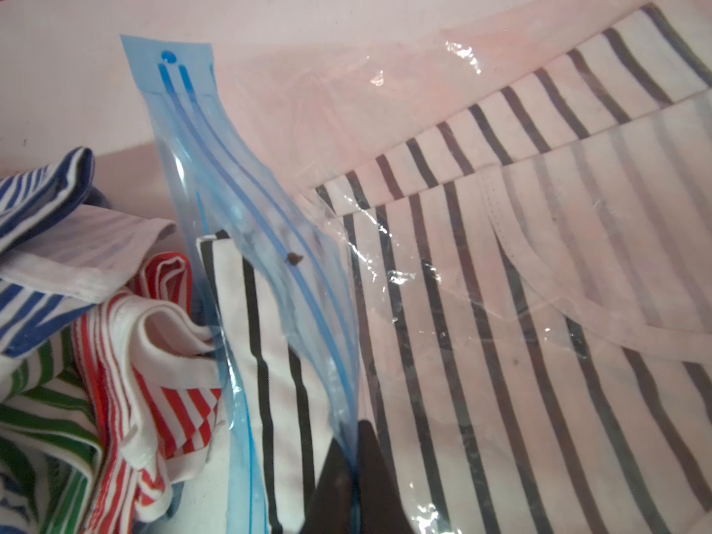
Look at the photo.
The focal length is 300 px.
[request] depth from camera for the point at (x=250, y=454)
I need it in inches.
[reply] 6.0in
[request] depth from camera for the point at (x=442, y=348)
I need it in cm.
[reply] 14.4cm
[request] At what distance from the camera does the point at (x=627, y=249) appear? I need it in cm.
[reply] 13.8cm
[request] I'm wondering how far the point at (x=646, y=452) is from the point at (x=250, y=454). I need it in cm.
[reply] 17.5cm
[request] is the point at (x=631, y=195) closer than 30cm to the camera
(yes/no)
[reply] yes
